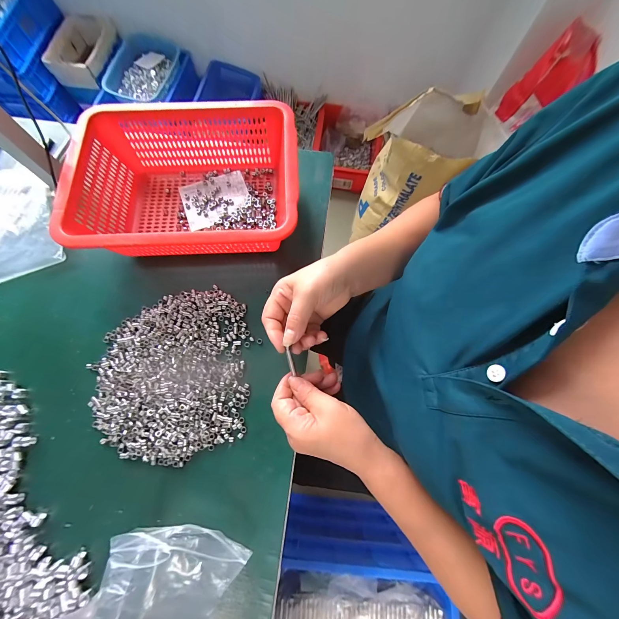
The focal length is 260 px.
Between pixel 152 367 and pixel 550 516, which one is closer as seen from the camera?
pixel 550 516

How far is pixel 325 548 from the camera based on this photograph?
63.8 centimetres

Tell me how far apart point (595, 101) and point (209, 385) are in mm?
441

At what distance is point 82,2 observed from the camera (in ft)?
3.98

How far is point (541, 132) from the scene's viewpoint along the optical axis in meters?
0.20

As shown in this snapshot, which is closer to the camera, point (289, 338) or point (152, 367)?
point (289, 338)

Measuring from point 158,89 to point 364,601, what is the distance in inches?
77.80

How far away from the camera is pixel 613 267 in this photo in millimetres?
120

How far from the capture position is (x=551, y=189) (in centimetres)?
17.4

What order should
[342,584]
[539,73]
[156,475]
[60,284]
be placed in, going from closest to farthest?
[156,475] → [60,284] → [342,584] → [539,73]

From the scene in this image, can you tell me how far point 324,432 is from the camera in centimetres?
26.1

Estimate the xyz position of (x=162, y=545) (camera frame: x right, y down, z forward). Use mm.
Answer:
(-148, 238, 266)

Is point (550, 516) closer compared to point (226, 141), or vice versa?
point (550, 516)

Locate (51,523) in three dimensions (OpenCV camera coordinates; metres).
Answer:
(-0.314, 0.260, 0.321)

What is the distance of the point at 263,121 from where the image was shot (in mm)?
399

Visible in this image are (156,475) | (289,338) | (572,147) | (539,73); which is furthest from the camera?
(539,73)

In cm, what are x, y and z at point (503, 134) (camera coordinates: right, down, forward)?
(60.2, -54.5, 81.9)

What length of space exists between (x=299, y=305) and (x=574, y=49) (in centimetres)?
103.1

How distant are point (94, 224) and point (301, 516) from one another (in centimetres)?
86.8

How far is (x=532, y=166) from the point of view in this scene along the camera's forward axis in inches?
7.56

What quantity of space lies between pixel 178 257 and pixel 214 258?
0.06m

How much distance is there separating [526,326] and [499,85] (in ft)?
3.65

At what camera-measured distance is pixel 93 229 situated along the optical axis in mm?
368
